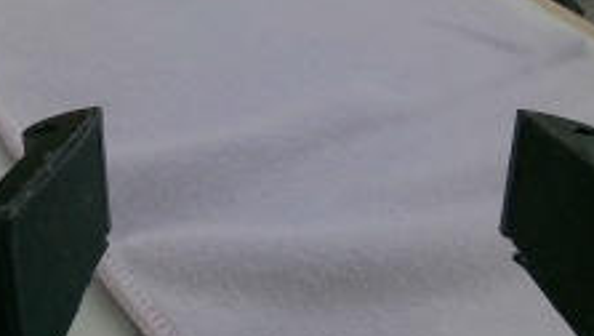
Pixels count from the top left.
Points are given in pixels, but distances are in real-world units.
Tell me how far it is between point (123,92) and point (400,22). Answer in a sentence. From point (123,92) to point (400,22) it is 7.9 inches.
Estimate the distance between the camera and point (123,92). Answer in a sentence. Seen from the camera, point (123,92) lies at a depth of 8.9 inches.
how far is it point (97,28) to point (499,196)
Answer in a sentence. The direct distance between point (97,28) and point (499,196) works out to 7.6 inches.
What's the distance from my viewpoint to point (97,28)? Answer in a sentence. Point (97,28) lies at roughly 9.9 inches from the camera.
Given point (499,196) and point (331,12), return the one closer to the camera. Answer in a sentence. In the comparison between point (499,196) and point (331,12), the closer to the camera is point (499,196).
